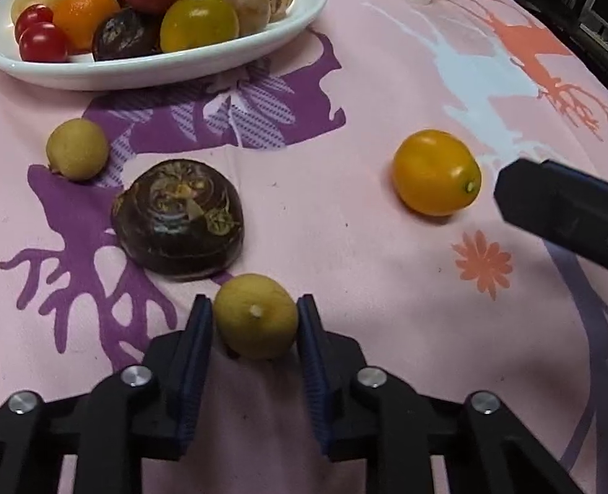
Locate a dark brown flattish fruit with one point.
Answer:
(178,221)

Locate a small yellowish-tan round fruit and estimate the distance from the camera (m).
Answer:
[256,317], 0.107 m

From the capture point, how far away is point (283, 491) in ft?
0.332

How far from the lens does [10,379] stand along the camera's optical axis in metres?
0.097

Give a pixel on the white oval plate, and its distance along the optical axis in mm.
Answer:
[288, 26], 174 mm

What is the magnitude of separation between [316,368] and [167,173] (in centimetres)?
8.4

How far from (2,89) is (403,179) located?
232mm

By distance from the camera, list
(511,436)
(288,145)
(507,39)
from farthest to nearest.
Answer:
1. (507,39)
2. (288,145)
3. (511,436)

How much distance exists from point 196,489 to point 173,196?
9.6 cm

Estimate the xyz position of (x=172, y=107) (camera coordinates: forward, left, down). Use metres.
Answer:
(0.174, 0.065, -0.070)

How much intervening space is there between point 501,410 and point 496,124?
0.675ft

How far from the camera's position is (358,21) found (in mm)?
264

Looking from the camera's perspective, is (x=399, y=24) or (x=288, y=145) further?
(x=399, y=24)

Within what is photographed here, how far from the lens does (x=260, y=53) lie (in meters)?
0.185

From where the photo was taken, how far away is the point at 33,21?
0.158 m

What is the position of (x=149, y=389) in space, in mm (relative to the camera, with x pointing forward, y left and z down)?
(76, 33, 32)

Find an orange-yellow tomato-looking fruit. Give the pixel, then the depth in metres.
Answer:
[436,173], 0.148 metres

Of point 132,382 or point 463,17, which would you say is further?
point 463,17

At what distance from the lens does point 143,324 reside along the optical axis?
0.119 metres

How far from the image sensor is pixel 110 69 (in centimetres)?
14.0

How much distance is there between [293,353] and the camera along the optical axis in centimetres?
12.5
